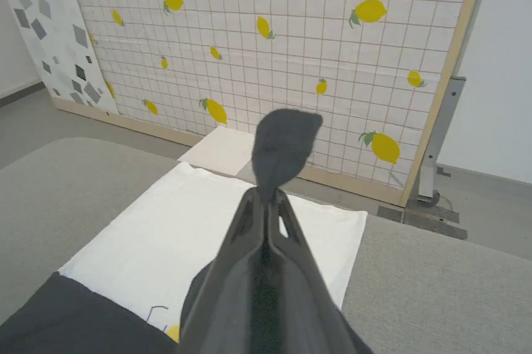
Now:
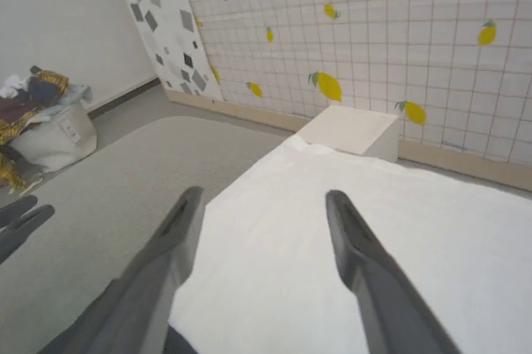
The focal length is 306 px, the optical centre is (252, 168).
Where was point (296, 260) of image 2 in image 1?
[182, 250]
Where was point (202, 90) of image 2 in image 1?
[95, 102]
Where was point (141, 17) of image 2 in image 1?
[27, 24]
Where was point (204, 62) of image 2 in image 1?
[98, 77]
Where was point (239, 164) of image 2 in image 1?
[140, 184]
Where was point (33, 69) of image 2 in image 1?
out of view
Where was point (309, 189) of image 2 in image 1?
[193, 202]
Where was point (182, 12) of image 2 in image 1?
[75, 28]
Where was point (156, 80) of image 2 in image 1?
[40, 85]
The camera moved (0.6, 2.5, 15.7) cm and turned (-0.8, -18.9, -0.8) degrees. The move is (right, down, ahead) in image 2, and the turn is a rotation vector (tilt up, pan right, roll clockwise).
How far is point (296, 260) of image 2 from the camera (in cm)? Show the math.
Match in image 1: (182, 250)
Lens distortion: small
Without the rotation = (182, 250) rotated by (0.8, 18.9, 0.8) degrees = (283, 244)
Parallax in y = 244 - 260 = -16 px
Pixels from centre = 244 - 168 = 76 px
Depth = (focal length * move down - pixels from centre * move ahead) / parallax = (306 * 2.5 - 76 * 15.7) / (-16) = (765 - 1193.2) / (-16) = -428.2 / (-16) = 26.8 cm
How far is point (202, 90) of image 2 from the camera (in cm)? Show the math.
Match in image 1: (95, 102)
Lens distortion: small
Without the rotation = (95, 102) rotated by (0.8, 18.9, 0.8) degrees = (208, 103)
Parallax in y = 103 - 90 = 13 px
Pixels from centre = 103 - 168 = -65 px
Depth = (focal length * move down - pixels from centre * move ahead) / parallax = (306 * 2.5 - (-65) * 15.7) / 13 = (765 - (-1020.5)) / 13 = 1785.5 / 13 = 137.3 cm
